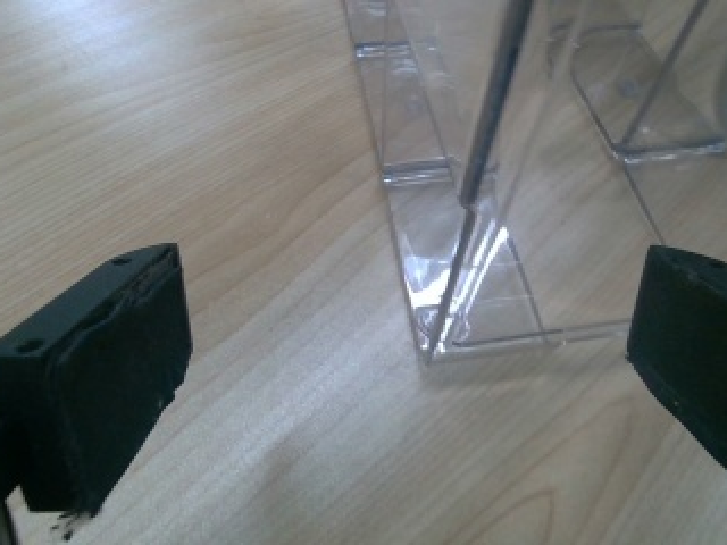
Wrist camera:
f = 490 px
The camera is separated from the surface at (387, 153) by 199 millimeters.
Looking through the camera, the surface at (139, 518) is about 131 millimeters away.
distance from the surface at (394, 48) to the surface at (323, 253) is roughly 120 millimeters
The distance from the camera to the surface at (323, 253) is 174 millimeters.
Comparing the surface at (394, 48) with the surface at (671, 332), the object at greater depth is the surface at (394, 48).
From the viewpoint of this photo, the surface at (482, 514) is 131 millimeters away.
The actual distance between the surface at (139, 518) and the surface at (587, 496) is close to 121 millimeters.
